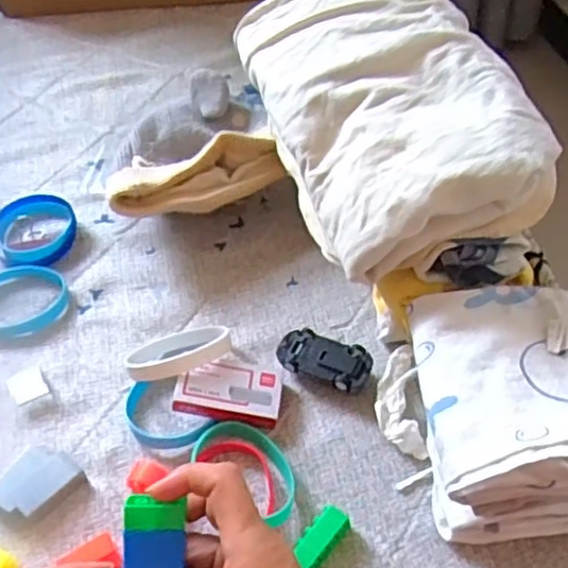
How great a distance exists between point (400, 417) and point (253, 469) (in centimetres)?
10.0

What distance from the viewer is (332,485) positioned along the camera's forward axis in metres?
0.43

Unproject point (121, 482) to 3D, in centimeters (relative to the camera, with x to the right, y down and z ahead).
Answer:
(-10.2, 12.5, 44.1)

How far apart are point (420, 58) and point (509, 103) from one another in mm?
69

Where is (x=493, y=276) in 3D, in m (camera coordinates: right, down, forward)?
(0.132, -0.005, 0.434)

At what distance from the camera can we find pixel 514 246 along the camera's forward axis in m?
0.44

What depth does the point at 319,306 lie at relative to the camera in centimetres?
51.6

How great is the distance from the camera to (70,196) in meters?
0.62

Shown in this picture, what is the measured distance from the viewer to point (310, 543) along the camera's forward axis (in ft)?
1.30

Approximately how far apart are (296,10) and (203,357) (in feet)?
0.85

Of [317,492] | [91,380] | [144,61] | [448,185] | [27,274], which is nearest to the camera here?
[448,185]

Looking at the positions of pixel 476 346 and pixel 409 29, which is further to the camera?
pixel 409 29

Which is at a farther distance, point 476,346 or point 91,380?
point 91,380

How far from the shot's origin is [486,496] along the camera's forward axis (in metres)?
0.34

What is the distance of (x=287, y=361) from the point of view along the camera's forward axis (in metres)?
0.47

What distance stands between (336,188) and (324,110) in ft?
0.19

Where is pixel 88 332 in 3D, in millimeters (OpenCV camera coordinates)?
(-145, 36, 520)

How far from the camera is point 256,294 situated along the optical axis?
531 mm

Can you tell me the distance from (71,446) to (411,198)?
272 millimetres

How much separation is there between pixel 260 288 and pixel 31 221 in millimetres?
204

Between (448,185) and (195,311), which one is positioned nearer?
(448,185)

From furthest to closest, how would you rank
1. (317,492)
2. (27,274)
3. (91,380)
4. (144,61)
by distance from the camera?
(144,61), (27,274), (91,380), (317,492)

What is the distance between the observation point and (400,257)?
412 mm
